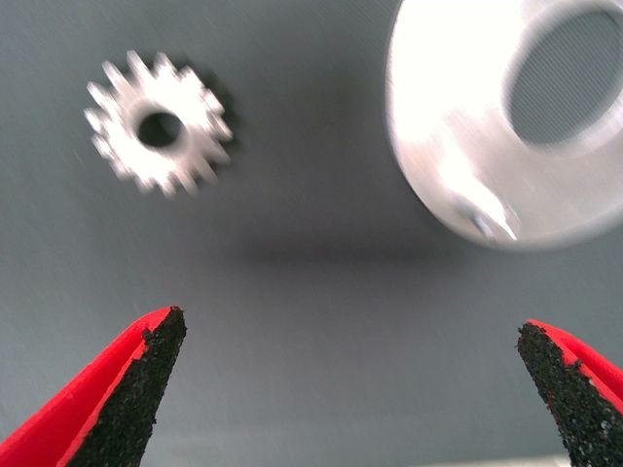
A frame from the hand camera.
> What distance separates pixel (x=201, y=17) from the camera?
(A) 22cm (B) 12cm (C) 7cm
B
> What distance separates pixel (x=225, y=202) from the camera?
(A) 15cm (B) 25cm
A
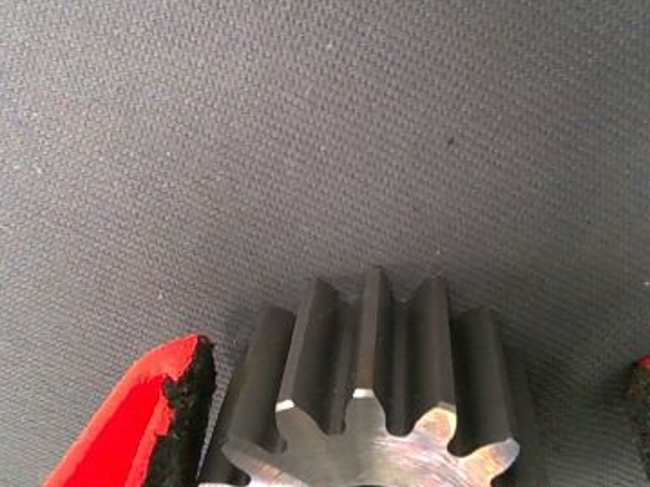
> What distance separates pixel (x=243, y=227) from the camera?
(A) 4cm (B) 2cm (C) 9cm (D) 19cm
C
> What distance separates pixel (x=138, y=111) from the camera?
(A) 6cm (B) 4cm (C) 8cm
C
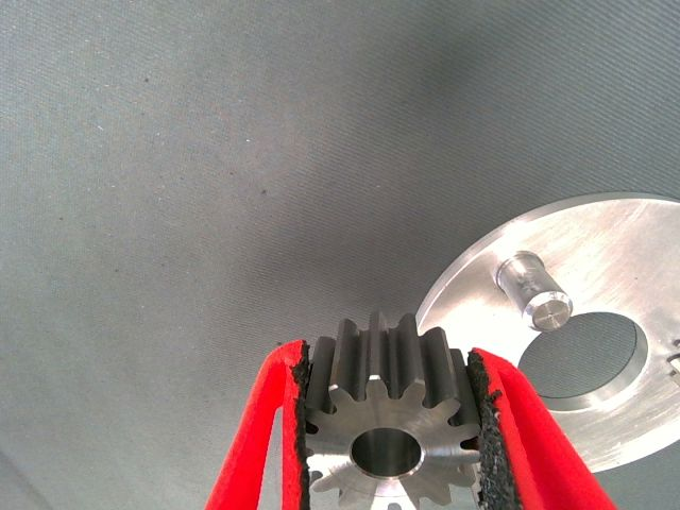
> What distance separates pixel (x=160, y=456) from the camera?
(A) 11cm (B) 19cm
B
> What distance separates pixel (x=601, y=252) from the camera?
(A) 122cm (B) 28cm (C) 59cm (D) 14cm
D
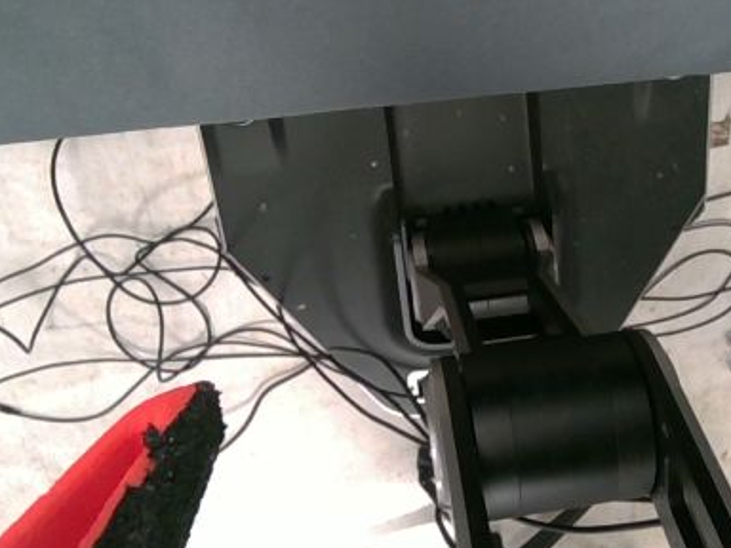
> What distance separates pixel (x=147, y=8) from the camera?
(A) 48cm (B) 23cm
B
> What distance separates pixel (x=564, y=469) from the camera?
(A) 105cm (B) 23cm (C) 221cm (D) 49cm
D
